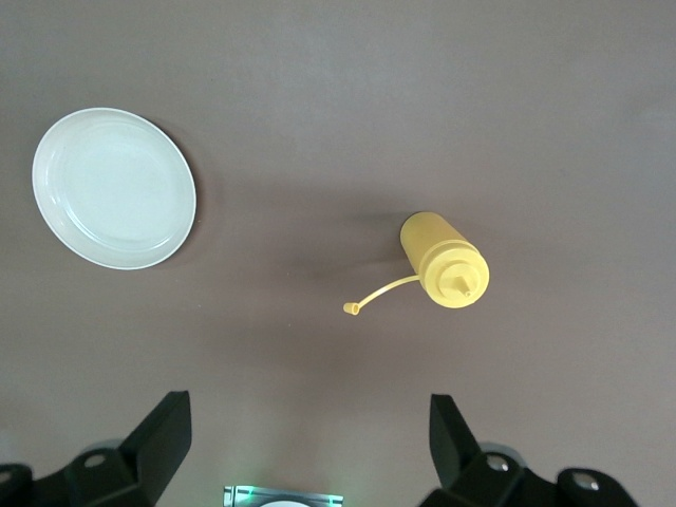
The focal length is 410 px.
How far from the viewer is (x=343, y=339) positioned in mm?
588

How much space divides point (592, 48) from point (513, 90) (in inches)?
3.85

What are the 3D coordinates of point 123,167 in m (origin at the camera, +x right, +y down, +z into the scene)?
(-0.273, -0.110, 0.510)

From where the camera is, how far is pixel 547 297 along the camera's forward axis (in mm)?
569

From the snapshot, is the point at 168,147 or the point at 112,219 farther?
the point at 112,219

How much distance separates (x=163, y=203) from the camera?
0.52m

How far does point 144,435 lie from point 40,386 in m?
0.65

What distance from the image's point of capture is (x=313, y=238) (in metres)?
0.54

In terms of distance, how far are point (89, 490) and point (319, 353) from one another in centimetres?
50.8

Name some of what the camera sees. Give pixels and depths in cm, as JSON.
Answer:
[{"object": "yellow squeeze bottle", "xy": [446, 261], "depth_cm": 38.2}, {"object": "cream-white plate", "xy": [115, 188], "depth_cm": 51.8}]

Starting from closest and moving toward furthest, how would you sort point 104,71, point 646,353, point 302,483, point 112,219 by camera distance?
point 104,71
point 112,219
point 646,353
point 302,483

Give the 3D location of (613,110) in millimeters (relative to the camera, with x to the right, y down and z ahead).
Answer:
(333, -177, 494)

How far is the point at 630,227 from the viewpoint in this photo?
1.768ft

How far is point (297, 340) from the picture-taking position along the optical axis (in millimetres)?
589

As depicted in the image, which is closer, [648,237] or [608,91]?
[608,91]

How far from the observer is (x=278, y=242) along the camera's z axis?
1.784ft

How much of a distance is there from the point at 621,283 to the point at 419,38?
427 millimetres

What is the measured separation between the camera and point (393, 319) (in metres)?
0.58
